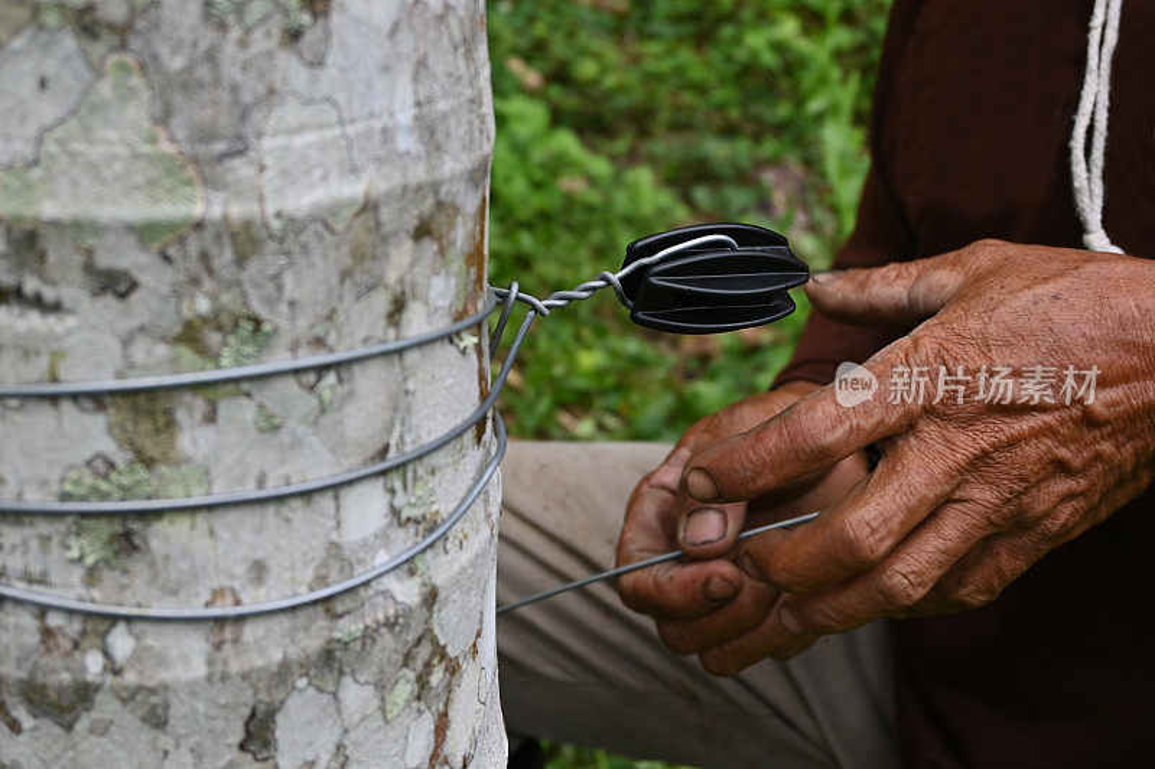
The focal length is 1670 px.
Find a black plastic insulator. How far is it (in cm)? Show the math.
Location: (713, 280)
Opposite edges: (622, 287), (809, 270)
Apparent size = sqrt((809 - 622)^2 + (287 - 270)^2) = 188 px
Actual size: about 8.8 cm
Depth = focal length * actual size / apparent size = 1670 * 8.8 / 188 = 78.2 cm
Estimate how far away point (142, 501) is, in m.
0.65
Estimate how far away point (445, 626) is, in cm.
72.7
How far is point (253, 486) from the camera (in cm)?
66.3
